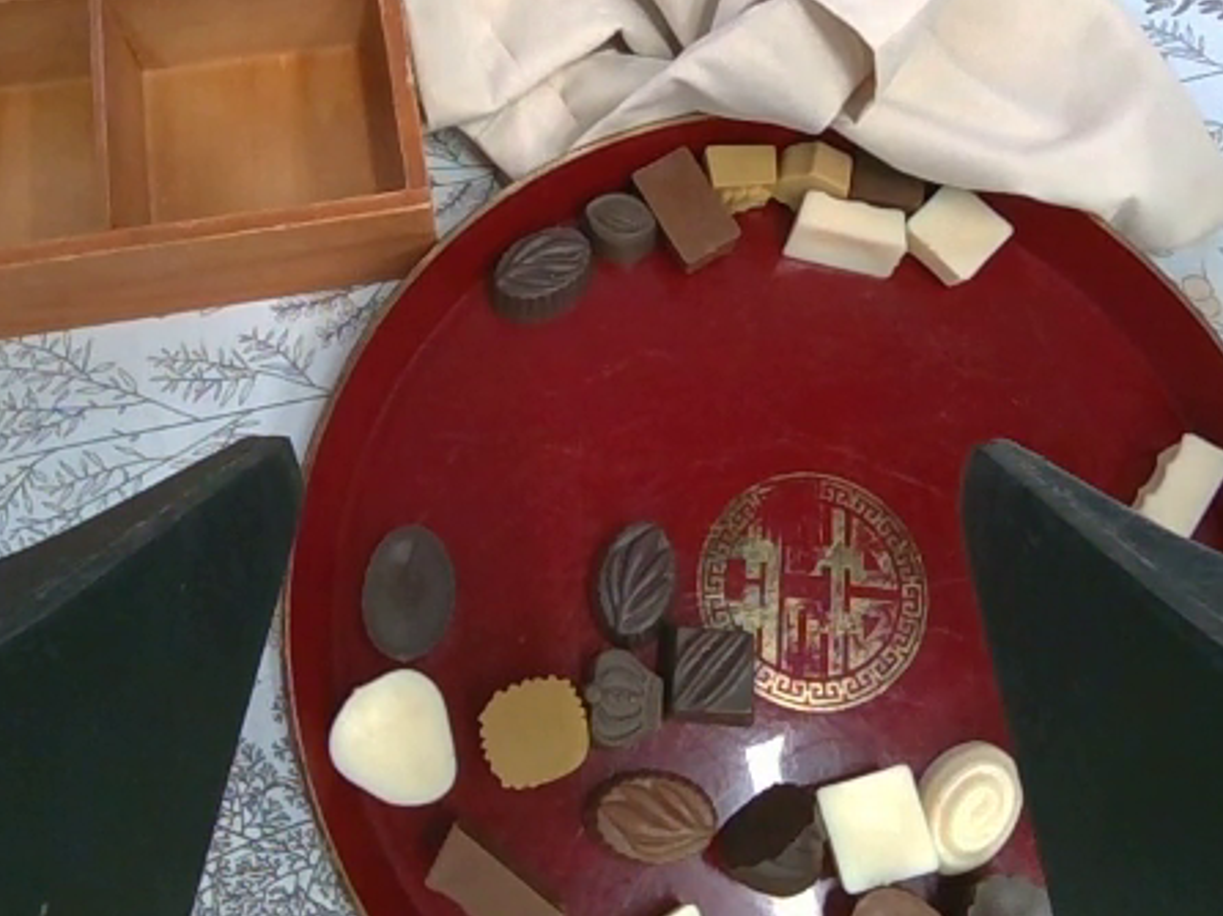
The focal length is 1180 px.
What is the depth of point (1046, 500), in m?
0.12
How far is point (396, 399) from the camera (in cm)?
35.4
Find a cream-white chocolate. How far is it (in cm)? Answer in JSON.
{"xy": [870, 810], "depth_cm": 31.3}
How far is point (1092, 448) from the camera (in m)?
0.38
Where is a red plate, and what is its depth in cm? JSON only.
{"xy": [758, 399], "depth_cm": 37.0}
